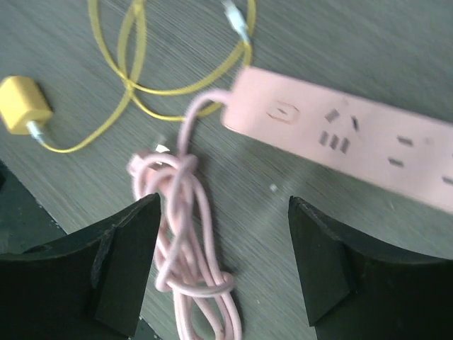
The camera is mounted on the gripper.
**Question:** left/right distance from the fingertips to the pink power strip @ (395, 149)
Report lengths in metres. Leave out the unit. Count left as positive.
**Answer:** -0.097

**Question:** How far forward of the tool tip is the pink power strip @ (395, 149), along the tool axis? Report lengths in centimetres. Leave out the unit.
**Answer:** 2.6

